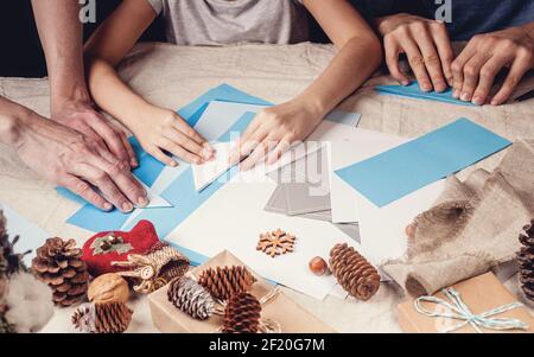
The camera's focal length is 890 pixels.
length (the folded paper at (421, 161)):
7.9 inches.
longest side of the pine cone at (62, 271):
2.8 inches.
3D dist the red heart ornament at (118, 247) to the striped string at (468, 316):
14.9 inches.
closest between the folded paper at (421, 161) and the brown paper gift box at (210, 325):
The brown paper gift box.
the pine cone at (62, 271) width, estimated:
1.9 inches.
